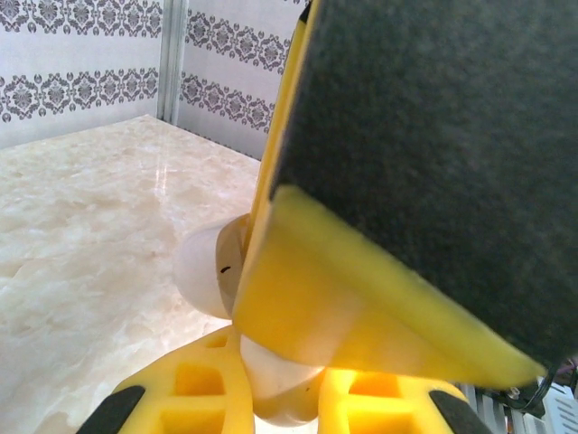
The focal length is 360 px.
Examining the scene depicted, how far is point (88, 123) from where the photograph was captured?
710 millimetres

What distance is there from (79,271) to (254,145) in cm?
53.4

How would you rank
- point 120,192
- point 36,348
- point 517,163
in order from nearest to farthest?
point 517,163 < point 36,348 < point 120,192

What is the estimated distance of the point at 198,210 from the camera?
0.552 m

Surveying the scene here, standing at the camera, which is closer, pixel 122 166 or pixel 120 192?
pixel 120 192

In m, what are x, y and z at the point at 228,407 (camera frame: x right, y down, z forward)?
(-0.009, 0.031, 0.059)

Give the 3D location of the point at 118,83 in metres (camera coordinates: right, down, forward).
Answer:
(-0.344, -0.286, 0.739)

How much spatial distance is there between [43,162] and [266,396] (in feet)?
2.055

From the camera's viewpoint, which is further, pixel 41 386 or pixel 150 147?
pixel 150 147

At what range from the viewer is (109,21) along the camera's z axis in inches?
26.11

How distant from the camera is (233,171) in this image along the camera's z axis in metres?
0.696

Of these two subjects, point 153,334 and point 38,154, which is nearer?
point 153,334

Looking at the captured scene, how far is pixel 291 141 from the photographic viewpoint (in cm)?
3.3

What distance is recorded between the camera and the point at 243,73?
2.581 ft

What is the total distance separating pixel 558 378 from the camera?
0.431 m

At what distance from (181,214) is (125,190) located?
10.2 cm

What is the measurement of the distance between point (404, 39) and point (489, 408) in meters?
0.455

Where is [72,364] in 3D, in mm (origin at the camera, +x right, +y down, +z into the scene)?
(-181, 124, 302)

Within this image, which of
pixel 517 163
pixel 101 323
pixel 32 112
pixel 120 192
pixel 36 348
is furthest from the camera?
pixel 32 112

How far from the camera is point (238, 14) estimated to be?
738 mm

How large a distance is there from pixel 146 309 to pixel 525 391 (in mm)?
417

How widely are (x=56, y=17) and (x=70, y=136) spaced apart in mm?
194

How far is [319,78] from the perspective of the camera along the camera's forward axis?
3.0 centimetres
